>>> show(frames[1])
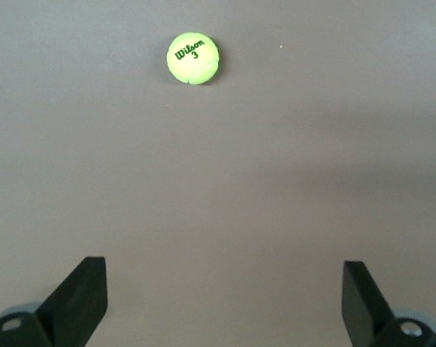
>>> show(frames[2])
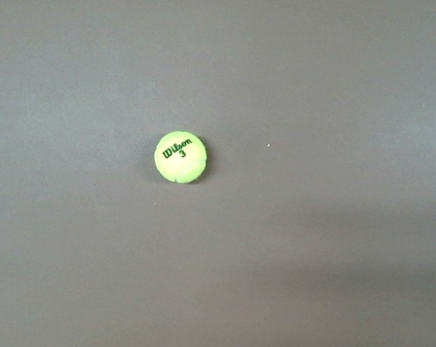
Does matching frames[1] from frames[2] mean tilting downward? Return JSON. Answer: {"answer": "yes"}
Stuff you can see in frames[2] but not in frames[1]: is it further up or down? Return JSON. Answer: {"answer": "up"}
